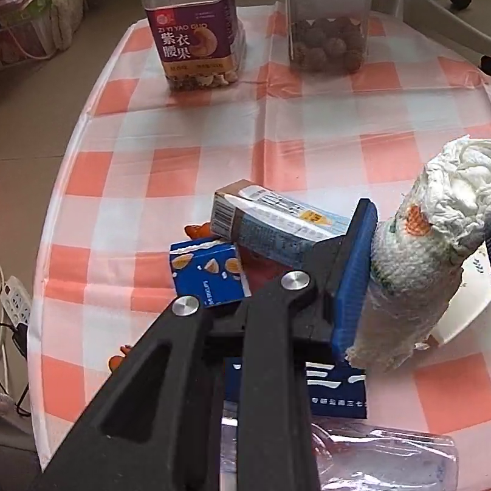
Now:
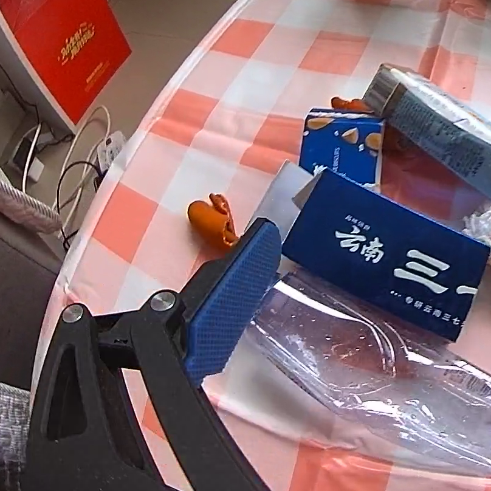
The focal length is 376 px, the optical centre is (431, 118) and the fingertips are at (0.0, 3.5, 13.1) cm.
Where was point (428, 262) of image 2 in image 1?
[316, 367]
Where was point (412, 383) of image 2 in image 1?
[349, 456]
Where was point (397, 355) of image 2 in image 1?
[325, 442]
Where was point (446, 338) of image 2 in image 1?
[358, 418]
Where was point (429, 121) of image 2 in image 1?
[272, 237]
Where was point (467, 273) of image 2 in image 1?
[350, 367]
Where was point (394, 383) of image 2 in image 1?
[334, 462]
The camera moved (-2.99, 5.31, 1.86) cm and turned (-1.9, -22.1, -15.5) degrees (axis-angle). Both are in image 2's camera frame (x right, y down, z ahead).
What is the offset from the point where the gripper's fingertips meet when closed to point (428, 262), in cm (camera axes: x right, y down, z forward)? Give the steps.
In image 1: (316, 367)
Lens distortion: too large to triangulate
Depth ≈ 18.5 cm
Right of the camera ≈ -0.2 cm
Down from the camera ≈ 7.5 cm
From the fingertips = (right, down, depth) − fingertips = (-0.2, 7.5, 18.5) − (0.0, 3.5, 13.1) = (-0.2, 4.0, 5.4) cm
Would the fingertips close on that exact spot? no
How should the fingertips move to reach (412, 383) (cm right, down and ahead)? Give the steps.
In image 1: (349, 456)
Lens distortion: too large to triangulate
Depth ≈ 16.1 cm
Right of the camera ≈ -1.0 cm
Down from the camera ≈ 13.9 cm
From the fingertips = (right, down, depth) − fingertips = (-1.0, 13.9, 16.1) − (0.0, 3.5, 13.1) = (-1.0, 10.4, 3.0) cm
Would the fingertips close on that exact spot? no
